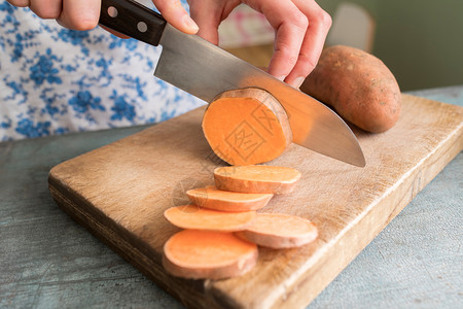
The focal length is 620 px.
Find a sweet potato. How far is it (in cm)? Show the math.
Pixel: (356, 88)
Endpoints: (318, 62), (398, 116)
Apparent span = √((398 - 318)² + (116 - 62)²) = 97 px
True span ≈ 10.4 cm
Distance = focal length · true span / apparent span = 620 · 10.4 / 97 = 66.5 cm
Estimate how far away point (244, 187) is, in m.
0.522
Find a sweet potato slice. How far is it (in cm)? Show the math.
Pixel: (208, 254)
Endpoints: (164, 253), (256, 255)
Apparent span = √((256 - 164)² + (255 - 253)²) = 92 px
True span ≈ 6.8 cm
Distance = focal length · true span / apparent span = 620 · 6.8 / 92 = 45.8 cm
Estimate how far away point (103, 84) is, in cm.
79.3
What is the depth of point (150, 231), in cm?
51.6
